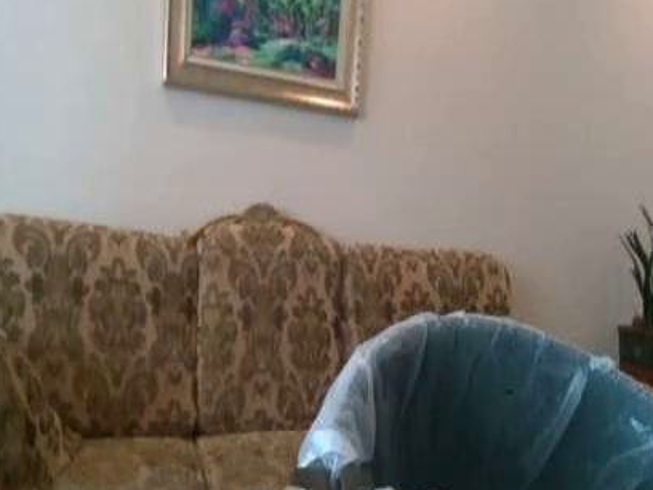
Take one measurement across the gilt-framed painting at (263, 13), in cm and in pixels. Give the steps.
Physical span ~ 79.4 cm
Opposite edges: (168, 10), (363, 17)
Apparent span = sqrt((363 - 168)**2 + (17 - 10)**2) = 195 px
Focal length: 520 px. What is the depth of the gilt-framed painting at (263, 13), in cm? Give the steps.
Distance from the camera = focal length * physical span / apparent span = 520 * 79.4 / 195 = 211.7 cm
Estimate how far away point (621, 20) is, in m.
2.66
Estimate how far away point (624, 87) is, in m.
2.71
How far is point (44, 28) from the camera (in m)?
1.84
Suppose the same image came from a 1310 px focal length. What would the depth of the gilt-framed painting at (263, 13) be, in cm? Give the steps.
Distance from the camera = focal length * physical span / apparent span = 1310 * 79.4 / 195 = 533.4 cm
